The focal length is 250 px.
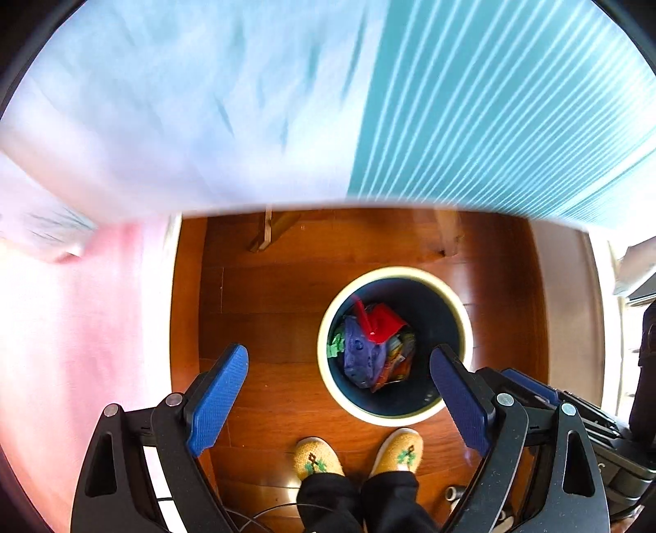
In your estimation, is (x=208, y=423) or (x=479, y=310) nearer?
(x=208, y=423)

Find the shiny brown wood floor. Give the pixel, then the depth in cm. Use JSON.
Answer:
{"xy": [267, 304], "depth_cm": 58.3}

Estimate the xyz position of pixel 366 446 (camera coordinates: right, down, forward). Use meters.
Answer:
(0.071, 0.417, 0.538)

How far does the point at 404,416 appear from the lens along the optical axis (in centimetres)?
32.8

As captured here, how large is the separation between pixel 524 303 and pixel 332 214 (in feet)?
2.120

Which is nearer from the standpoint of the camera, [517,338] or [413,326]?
[413,326]

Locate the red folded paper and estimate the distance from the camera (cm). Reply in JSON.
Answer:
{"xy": [383, 324], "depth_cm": 47.4}

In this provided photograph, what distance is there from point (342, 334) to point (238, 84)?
46.8 cm

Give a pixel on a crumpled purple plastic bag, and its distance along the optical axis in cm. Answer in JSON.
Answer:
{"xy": [363, 359], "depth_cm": 47.2}

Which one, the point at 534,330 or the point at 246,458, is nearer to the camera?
the point at 246,458

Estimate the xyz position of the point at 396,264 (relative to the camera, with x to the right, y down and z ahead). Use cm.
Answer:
(14.8, -4.3, 62.8)

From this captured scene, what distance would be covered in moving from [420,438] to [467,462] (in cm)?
24.6

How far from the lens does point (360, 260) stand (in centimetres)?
62.2

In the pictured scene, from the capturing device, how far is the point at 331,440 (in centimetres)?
53.6

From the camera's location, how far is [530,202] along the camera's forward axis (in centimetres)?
8.0

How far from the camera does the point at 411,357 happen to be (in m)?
0.481

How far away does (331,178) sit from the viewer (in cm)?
7.2

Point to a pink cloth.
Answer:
(82, 328)

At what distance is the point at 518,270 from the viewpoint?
657 millimetres

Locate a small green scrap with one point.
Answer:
(335, 349)

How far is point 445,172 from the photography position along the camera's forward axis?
0.068 meters

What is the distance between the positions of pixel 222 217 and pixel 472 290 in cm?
71.5
